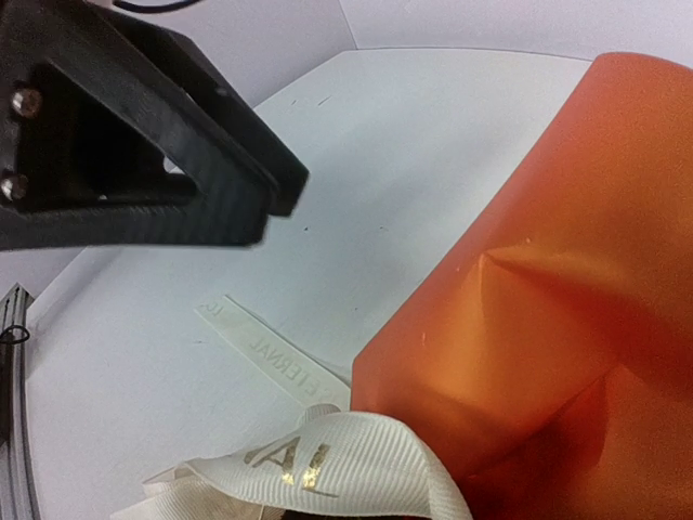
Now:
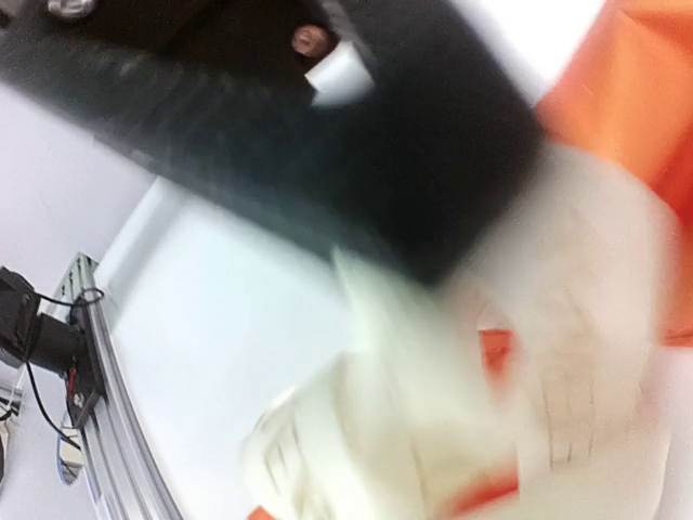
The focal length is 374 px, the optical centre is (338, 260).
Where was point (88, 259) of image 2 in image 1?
[26, 293]
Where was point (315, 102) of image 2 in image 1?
moved
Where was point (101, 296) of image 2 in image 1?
[27, 337]
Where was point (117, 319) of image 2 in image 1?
[35, 364]
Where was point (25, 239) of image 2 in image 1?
out of view
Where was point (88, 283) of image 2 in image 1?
[19, 319]
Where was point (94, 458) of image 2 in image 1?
out of view
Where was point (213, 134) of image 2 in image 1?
moved
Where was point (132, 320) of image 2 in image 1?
[48, 370]
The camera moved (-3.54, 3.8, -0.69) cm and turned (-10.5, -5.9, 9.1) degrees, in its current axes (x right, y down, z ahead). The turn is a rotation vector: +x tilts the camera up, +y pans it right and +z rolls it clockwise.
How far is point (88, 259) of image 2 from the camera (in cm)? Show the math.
Same point in image 1: (26, 293)
Lens distortion: too large to triangulate
Depth ≈ 51.1 cm
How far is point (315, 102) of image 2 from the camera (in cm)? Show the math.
Same point in image 1: it moved, so can't triangulate
Depth ≈ 2.8 cm
